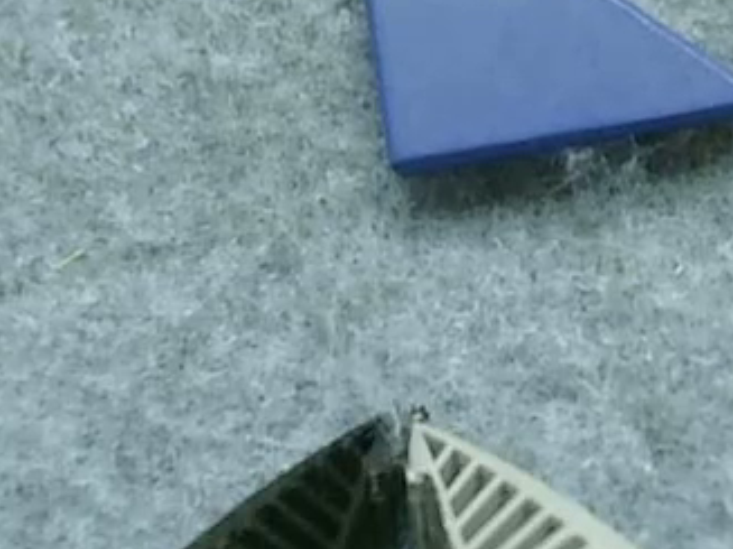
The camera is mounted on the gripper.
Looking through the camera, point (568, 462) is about 0.130 meters away.
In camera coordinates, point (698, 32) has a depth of 0.131 meters.
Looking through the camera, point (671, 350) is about 0.129 meters away.
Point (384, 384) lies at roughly 0.136 meters from the camera.
